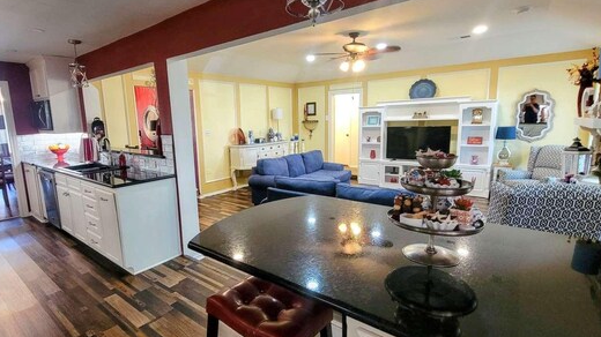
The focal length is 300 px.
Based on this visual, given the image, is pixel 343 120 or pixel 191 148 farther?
pixel 343 120

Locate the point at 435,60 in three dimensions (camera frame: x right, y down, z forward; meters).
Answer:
(2.57, -2.09, 5.97)

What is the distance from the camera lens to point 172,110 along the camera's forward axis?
289 cm

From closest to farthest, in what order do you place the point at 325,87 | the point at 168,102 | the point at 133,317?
the point at 133,317, the point at 168,102, the point at 325,87

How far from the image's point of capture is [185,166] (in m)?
3.08

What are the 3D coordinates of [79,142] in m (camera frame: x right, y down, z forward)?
(-3.67, -0.43, 4.60)

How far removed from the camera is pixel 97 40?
128 inches

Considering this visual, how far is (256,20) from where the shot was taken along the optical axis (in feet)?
7.03

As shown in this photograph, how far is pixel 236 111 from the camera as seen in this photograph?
6409mm

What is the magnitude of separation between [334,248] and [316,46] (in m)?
4.59

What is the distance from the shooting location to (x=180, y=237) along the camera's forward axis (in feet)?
10.5

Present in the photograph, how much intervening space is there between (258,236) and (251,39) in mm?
1568

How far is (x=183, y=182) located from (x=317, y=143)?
5205 millimetres

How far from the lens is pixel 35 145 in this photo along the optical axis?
437 centimetres

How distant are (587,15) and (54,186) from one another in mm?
6565

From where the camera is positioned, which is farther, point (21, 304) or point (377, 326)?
point (21, 304)

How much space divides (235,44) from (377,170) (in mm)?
4949

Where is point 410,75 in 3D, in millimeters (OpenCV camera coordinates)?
(2277, -1954, 6427)

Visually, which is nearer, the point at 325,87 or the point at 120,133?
the point at 120,133

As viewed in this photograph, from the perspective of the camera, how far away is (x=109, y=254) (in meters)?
2.89

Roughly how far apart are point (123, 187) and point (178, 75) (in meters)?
1.23

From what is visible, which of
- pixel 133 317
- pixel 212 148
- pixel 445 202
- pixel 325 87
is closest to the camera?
pixel 445 202

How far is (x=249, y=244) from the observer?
1.35 m
